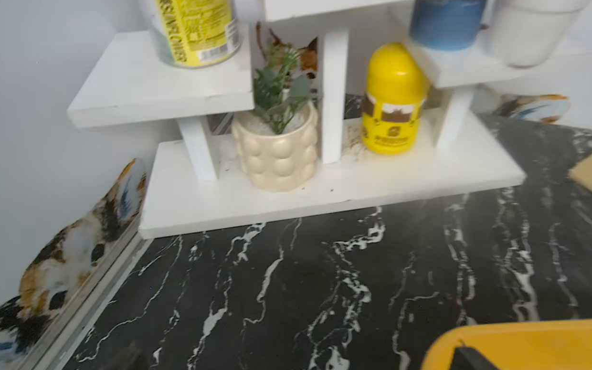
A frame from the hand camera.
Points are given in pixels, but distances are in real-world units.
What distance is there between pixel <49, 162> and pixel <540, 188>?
That's roughly 55.1 centimetres.

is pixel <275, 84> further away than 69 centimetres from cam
no

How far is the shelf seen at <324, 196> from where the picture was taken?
Its depth is about 38.1 centimetres.

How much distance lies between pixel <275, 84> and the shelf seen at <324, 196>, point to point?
Approximately 13.4 centimetres.

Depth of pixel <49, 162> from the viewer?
Roughly 32.1 centimetres from the viewpoint.

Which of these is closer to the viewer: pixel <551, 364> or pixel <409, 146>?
Pixel <551, 364>.

